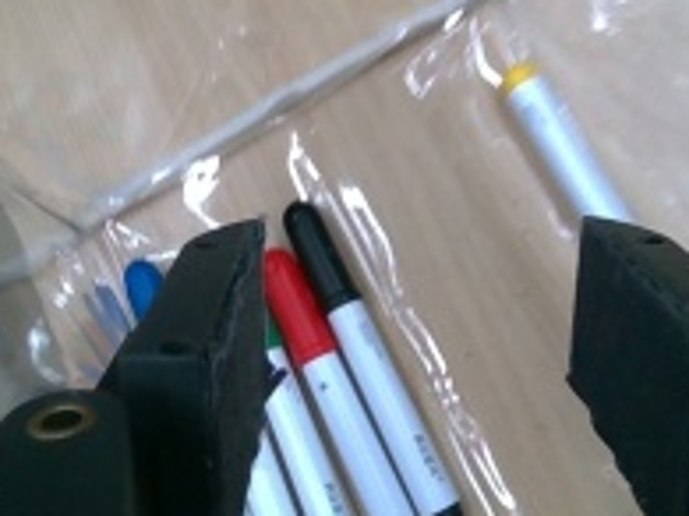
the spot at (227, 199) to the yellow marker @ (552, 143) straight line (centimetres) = 13.2
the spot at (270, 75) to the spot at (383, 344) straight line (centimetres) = 12.5
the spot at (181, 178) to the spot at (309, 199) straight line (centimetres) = 5.5
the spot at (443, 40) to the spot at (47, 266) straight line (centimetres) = 19.1
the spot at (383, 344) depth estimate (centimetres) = 28.7
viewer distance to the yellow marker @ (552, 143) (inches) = 11.5
